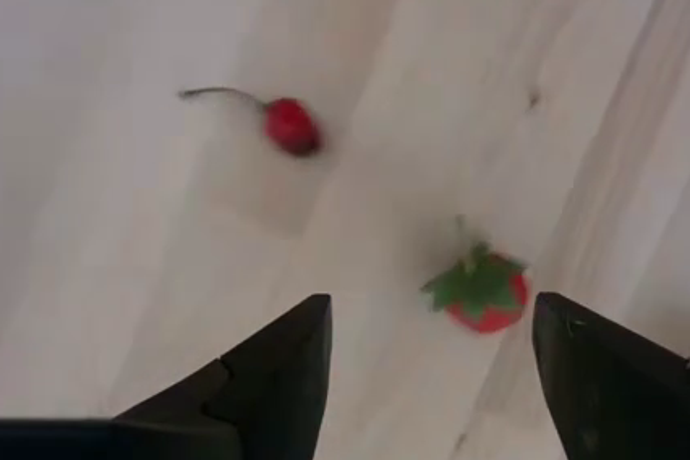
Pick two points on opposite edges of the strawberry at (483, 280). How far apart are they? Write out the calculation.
Physical span ~ 3.5 cm
Endpoints: (458, 323), (501, 252)
Span in the image = sqrt((501 - 458)**2 + (323 - 252)**2) = 83 px
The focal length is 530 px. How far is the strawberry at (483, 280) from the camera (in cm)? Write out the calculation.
Depth = focal length * physical span / span in the image = 530 * 3.5 / 83 = 22.3 cm
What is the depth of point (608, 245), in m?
0.230
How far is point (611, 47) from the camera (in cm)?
21.7
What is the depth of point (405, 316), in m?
0.224
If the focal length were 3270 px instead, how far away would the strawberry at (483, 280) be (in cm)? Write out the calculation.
Depth = focal length * physical span / span in the image = 3270 * 3.5 / 83 = 137.9 cm
